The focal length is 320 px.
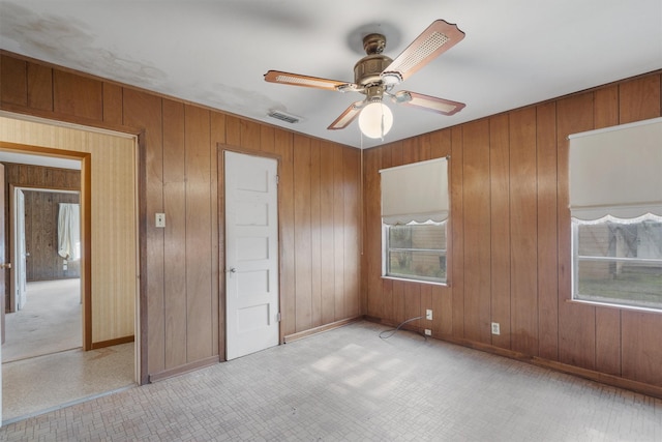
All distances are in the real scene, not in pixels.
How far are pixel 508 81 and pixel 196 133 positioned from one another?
2807mm

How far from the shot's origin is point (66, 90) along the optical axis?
2.38m

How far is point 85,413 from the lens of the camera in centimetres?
229

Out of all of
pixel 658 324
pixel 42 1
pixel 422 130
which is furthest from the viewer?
pixel 422 130

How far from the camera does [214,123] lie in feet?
10.4

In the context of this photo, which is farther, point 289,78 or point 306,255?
point 306,255

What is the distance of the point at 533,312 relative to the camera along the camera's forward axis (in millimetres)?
3066

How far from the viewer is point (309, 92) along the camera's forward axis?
2.76m

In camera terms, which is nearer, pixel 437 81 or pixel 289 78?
pixel 289 78

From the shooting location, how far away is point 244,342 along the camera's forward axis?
3.34 meters

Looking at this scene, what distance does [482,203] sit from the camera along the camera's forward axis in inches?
136

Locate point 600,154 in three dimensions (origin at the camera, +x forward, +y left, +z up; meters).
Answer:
(2.69, -2.28, 0.56)

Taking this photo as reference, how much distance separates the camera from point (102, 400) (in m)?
2.47

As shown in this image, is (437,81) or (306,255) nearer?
(437,81)

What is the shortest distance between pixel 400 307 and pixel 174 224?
2889 mm

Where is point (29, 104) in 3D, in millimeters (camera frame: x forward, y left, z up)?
(2238, 2127, 825)

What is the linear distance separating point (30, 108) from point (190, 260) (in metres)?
1.61

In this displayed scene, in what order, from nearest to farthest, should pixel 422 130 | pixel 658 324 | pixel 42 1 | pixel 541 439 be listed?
pixel 42 1 < pixel 541 439 < pixel 658 324 < pixel 422 130

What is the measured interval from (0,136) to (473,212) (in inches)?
201

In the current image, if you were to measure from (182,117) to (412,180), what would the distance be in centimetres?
269

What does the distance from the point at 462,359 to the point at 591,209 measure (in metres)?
1.80

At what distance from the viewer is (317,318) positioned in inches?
160

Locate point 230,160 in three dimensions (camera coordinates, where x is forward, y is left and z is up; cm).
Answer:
(329, 105, 62)
